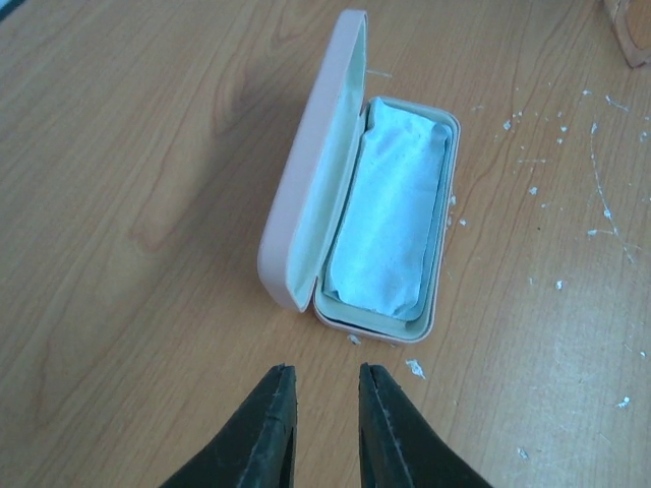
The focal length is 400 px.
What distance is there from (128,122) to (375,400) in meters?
0.273

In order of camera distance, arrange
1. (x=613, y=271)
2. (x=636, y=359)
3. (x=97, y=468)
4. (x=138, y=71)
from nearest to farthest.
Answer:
(x=97, y=468) < (x=636, y=359) < (x=613, y=271) < (x=138, y=71)

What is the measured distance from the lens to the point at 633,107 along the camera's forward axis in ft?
1.011

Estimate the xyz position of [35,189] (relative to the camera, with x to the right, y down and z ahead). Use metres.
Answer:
(-0.184, -0.036, 0.252)

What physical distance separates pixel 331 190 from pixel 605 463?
0.693ft

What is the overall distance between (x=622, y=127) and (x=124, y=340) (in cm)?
37.7

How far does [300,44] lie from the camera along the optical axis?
31.2 centimetres

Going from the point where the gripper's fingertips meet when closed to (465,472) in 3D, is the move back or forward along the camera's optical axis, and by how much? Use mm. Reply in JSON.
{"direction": "back", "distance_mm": 43}

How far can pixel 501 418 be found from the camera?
0.218 metres

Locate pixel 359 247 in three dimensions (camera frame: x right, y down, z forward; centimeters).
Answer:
(2.2, 0.1, 23.9)

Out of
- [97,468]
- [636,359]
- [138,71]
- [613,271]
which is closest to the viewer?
[97,468]

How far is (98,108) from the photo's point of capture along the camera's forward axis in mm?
278

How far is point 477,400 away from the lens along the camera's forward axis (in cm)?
22.1

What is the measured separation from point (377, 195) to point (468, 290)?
8.1 cm

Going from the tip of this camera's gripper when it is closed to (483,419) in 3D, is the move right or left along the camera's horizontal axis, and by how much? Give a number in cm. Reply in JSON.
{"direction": "right", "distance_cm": 8.8}

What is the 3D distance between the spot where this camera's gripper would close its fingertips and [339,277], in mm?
133

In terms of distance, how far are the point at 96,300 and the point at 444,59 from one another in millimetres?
303

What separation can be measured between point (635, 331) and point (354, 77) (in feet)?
0.757

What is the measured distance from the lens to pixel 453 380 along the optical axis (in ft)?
0.737

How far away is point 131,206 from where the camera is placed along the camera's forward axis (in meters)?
0.252

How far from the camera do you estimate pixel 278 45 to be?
31.0 centimetres

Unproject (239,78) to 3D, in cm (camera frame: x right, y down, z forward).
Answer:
(-6.2, -12.4, 29.6)

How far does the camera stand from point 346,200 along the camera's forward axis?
0.242 meters

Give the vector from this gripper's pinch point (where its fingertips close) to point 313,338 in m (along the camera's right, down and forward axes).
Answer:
(-0.006, 0.018, 0.134)

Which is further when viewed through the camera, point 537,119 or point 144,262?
point 537,119

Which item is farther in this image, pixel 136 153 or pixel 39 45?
pixel 39 45

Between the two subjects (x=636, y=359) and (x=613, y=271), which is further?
(x=613, y=271)
